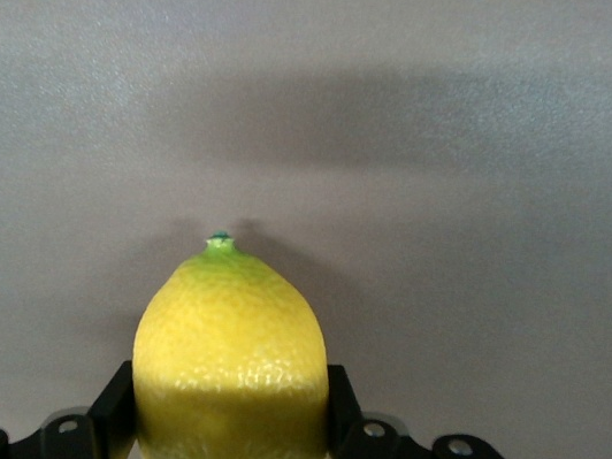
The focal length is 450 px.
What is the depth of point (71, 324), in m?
0.177
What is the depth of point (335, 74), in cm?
15.2
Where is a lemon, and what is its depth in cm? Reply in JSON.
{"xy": [230, 354], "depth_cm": 12.0}
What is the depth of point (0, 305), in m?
0.175
